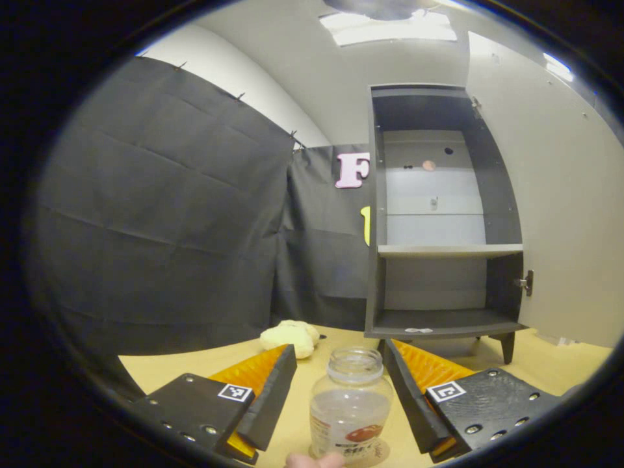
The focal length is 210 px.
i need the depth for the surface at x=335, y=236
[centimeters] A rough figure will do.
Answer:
113 centimeters
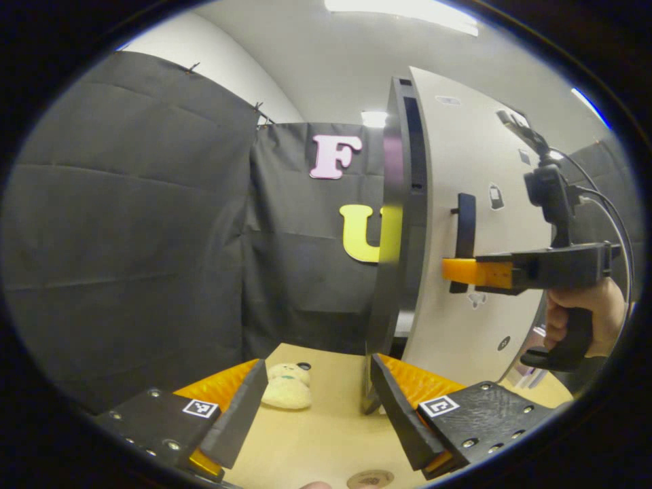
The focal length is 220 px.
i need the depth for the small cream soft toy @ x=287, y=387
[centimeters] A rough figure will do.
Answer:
49 centimeters
